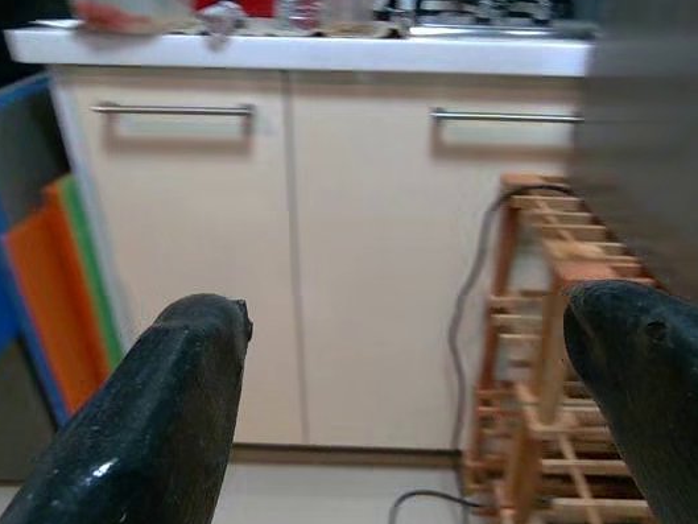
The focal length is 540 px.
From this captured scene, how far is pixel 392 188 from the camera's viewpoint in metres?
0.73

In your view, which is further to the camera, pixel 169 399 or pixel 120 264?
pixel 120 264

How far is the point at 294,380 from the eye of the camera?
0.91 metres

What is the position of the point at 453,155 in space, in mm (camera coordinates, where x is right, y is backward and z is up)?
(138, -698, 142)

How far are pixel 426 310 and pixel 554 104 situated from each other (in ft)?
1.13

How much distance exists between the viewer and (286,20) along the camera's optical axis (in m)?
0.70

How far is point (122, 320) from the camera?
0.87 meters

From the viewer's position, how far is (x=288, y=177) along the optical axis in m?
0.73

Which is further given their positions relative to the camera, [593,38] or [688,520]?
[593,38]

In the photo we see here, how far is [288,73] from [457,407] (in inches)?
23.73

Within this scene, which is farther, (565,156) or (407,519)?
(407,519)

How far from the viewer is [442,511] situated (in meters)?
0.94

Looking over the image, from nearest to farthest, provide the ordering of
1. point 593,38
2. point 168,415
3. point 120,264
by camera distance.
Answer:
1. point 168,415
2. point 593,38
3. point 120,264

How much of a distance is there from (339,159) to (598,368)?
64.8cm

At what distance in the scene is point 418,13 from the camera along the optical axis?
2.837 feet

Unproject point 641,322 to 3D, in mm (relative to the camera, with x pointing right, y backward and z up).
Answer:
(44, -77, -9)

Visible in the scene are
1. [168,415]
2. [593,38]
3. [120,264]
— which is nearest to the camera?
[168,415]

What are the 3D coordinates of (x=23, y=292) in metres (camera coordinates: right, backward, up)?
(-0.439, -0.729, -0.041)

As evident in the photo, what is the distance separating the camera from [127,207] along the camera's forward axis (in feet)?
2.54

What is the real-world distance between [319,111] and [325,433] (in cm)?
57.5

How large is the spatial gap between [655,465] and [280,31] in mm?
721

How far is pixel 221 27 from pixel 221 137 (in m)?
0.14

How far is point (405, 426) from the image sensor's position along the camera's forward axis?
3.083 ft
